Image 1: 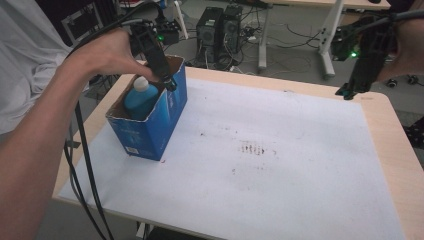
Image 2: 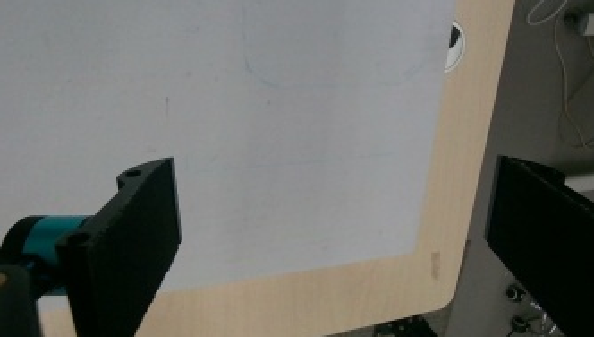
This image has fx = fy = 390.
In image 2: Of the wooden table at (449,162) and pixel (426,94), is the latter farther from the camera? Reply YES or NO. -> NO
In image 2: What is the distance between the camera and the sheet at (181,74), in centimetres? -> 30.7 cm
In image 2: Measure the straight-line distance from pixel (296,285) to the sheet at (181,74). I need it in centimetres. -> 26.5 cm
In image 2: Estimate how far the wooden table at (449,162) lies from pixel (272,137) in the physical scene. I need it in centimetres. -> 22.6 cm
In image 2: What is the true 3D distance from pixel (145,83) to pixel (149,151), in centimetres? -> 5.6 cm
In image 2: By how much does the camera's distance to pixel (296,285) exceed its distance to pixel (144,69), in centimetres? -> 14.8 cm
